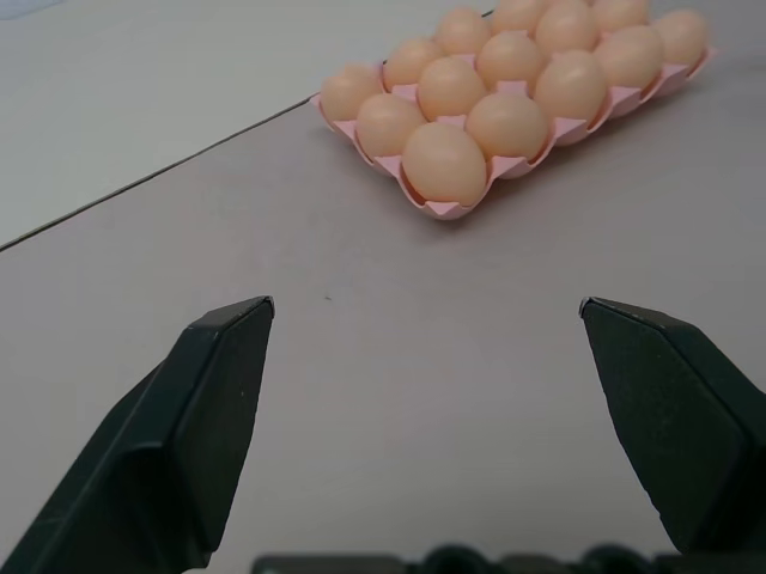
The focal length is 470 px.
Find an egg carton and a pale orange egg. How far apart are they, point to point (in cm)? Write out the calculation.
Egg carton: at (624, 101), depth ≈ 26.1 cm
Pale orange egg: at (405, 65), depth ≈ 27.4 cm
Offset across the image ≈ 12.5 cm
Depth offset = 27.4 − 26.1 = 1.3 cm
Total distance = √(offset across the image² + depth offset²) = √(12.5² + 1.3²) = 12.6 cm
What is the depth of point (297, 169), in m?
0.289
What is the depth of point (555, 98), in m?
0.246
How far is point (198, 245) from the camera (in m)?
0.257
